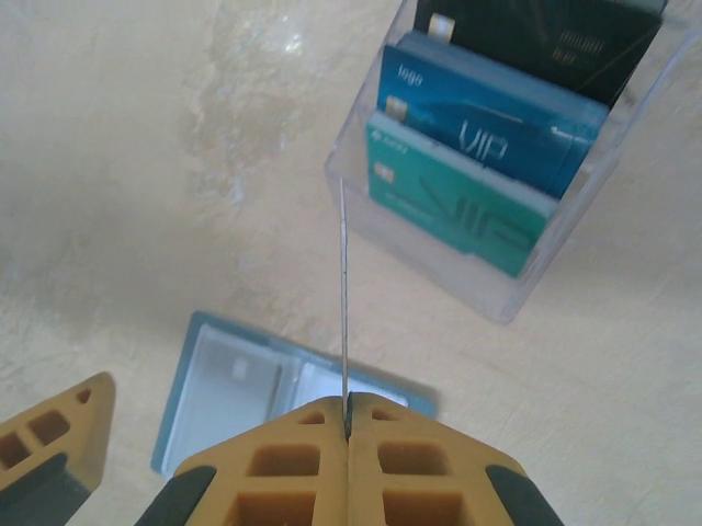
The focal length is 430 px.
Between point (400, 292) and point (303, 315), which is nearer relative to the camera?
point (400, 292)

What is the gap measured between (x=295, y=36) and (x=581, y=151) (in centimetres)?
19.6

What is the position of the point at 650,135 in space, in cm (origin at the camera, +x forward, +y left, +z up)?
(19.3, -13.6, 5.6)

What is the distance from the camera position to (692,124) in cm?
18.7

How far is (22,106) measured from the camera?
0.37 metres

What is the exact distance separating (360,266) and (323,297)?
0.03 metres

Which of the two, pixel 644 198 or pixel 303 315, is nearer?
pixel 644 198

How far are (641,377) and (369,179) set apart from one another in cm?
15.2

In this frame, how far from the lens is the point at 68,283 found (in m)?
0.33

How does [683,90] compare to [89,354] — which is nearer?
[683,90]

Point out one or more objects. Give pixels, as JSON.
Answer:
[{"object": "credit card", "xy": [343, 284]}]

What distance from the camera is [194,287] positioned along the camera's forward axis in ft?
0.92

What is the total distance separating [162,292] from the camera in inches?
11.41

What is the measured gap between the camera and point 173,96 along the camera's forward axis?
30.6 cm

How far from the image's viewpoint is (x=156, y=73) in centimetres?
31.5

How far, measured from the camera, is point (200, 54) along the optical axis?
0.30 meters

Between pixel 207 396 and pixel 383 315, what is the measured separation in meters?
0.12

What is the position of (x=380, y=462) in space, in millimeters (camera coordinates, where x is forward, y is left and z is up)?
(66, -5, -31)
